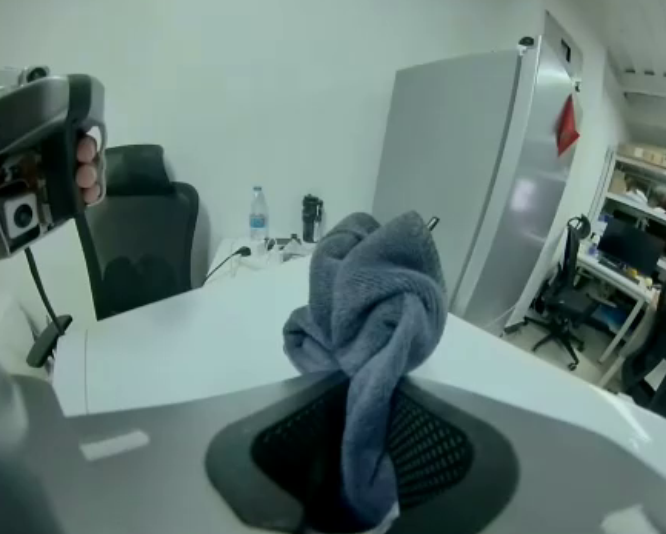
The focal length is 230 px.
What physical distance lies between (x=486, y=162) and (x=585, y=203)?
232.6 centimetres

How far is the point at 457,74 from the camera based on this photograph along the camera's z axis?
0.471 metres

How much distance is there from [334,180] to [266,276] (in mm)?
801

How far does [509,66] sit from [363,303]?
2.189ft

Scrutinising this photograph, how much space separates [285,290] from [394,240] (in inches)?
6.15

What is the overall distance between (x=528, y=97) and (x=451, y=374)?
1.925 feet

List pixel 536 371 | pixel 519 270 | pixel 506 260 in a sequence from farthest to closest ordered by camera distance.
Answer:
pixel 519 270, pixel 506 260, pixel 536 371

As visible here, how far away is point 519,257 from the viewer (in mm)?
605

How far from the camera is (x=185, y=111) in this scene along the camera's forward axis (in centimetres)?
70.3

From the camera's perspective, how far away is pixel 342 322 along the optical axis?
0.324 feet

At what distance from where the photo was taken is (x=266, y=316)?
0.644ft

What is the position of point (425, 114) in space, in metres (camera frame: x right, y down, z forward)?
(0.278, -0.486, 0.612)

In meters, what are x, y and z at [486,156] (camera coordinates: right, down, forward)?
(0.369, -0.275, 0.455)

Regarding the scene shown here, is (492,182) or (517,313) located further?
(517,313)

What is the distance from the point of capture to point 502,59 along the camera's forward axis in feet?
1.134

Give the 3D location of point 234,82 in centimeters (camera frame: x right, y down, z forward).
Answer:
(-38.2, -65.8, 69.3)

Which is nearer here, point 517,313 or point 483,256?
point 483,256

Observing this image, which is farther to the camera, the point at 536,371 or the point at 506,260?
the point at 506,260

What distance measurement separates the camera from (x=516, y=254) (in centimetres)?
58.0

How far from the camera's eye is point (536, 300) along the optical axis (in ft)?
5.974

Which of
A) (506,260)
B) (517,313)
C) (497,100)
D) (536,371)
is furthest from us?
(517,313)

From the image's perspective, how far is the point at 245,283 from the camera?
0.234 meters

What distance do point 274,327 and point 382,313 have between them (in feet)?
0.388
